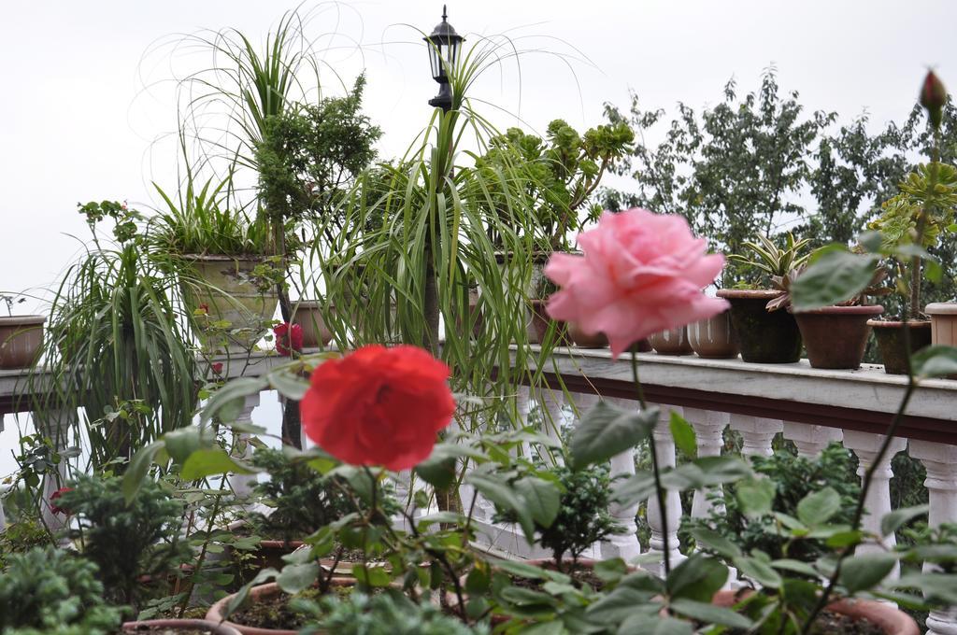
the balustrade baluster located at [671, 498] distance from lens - 4.39 metres
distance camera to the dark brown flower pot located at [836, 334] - 3.99 metres
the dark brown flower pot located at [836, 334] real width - 0.25 metres
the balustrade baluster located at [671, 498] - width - 0.11 metres
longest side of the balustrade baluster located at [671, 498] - 0.56 metres
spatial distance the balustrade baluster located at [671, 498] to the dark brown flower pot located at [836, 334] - 0.79 metres
